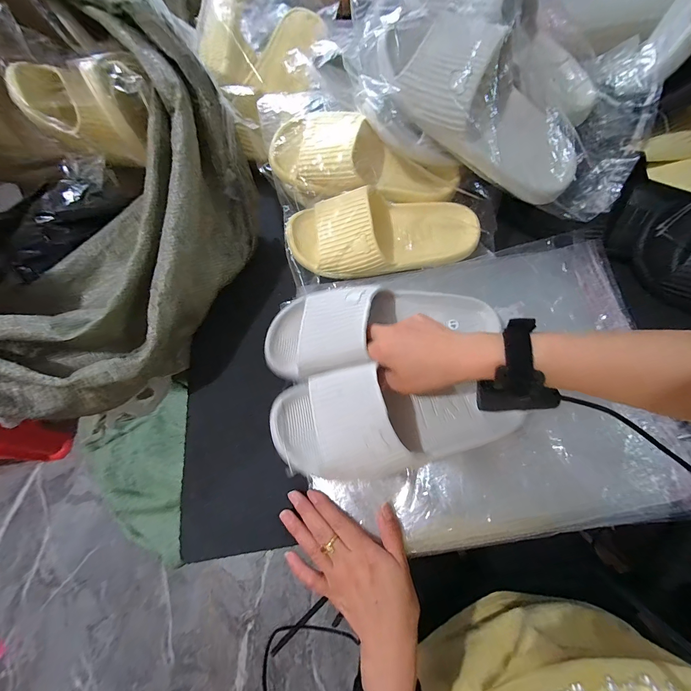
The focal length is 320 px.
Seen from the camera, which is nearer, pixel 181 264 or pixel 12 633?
pixel 181 264

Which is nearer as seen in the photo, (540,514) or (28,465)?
(540,514)

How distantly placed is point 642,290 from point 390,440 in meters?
0.394

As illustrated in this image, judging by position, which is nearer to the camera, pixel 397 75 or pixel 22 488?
pixel 397 75

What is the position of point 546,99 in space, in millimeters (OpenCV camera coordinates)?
(238, -289, 377)

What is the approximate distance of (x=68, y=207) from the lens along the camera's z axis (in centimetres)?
40.7

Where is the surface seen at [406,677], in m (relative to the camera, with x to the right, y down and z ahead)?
(0.051, 0.277, 0.255)

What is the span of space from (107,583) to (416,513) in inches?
47.60

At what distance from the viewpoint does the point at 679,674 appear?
220 millimetres

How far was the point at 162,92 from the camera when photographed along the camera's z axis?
0.359m

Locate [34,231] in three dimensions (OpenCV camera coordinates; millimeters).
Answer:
(-384, -140, 414)

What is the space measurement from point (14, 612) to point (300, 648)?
884mm

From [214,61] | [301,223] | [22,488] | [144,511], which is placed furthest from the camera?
[22,488]

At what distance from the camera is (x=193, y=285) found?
363 mm

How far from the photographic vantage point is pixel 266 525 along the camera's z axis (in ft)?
1.076

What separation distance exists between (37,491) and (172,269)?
1.311 meters

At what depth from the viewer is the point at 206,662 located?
90.1cm

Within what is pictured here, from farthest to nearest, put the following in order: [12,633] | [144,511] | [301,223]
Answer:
[12,633], [144,511], [301,223]

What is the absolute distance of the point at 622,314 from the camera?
0.371 m

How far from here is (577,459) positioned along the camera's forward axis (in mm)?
313

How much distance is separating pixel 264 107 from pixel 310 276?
237mm

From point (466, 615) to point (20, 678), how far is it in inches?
53.06

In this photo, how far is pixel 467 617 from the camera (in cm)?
38.8
